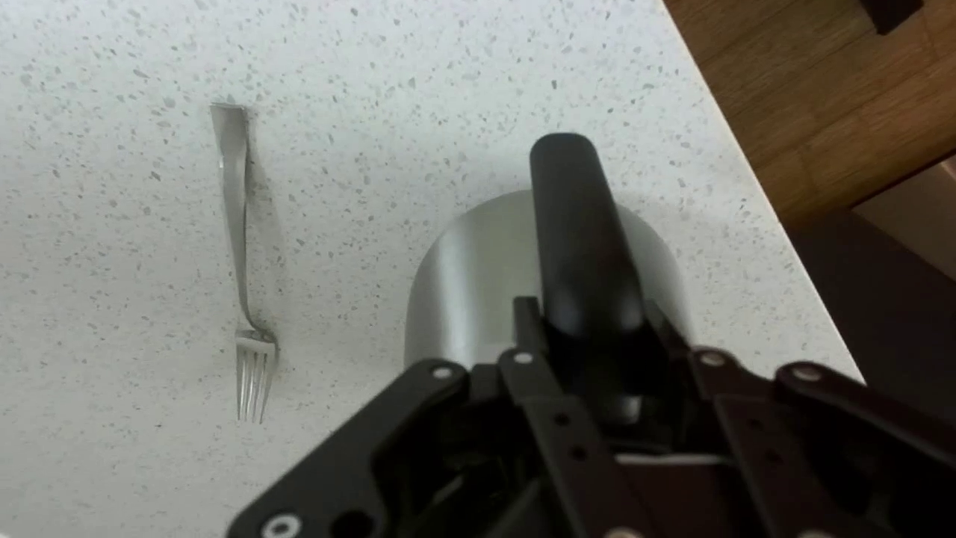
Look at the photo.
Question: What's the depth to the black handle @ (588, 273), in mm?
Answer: 147

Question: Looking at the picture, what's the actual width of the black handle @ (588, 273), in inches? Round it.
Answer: 1

